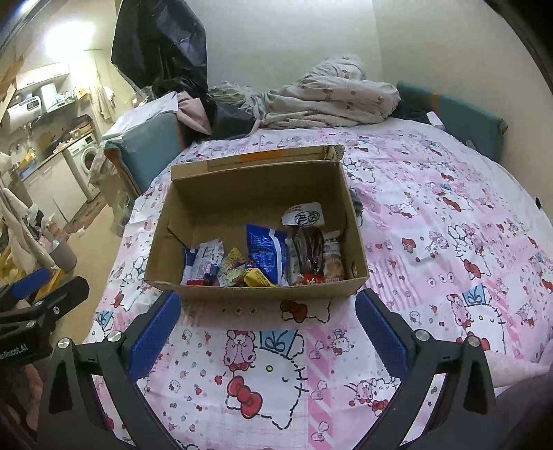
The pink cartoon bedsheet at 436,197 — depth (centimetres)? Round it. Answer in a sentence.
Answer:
The estimated depth of the pink cartoon bedsheet at 436,197 from the camera is 40 cm.
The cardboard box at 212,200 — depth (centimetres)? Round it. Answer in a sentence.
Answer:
The estimated depth of the cardboard box at 212,200 from the camera is 38 cm.
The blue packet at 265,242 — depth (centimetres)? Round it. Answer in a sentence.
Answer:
The estimated depth of the blue packet at 265,242 from the camera is 30 cm.
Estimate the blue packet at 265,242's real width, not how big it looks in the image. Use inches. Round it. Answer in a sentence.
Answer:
From the image, the width of the blue packet at 265,242 is estimated at 2 in.
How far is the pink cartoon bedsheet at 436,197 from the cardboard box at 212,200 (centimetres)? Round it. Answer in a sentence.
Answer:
The Euclidean distance from the pink cartoon bedsheet at 436,197 to the cardboard box at 212,200 measures 52 cm.
